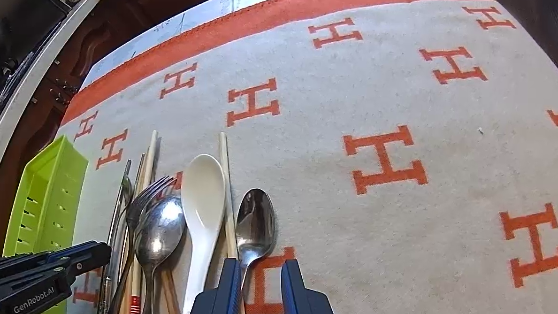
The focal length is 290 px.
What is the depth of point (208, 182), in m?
0.197
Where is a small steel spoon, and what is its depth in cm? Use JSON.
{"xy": [255, 220], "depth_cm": 17.5}
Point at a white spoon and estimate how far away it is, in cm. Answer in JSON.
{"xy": [203, 184], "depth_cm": 19.9}
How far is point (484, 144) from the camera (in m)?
0.144
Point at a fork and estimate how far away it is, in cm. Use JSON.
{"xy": [138, 205], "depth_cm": 21.6}
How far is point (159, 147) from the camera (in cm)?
25.8
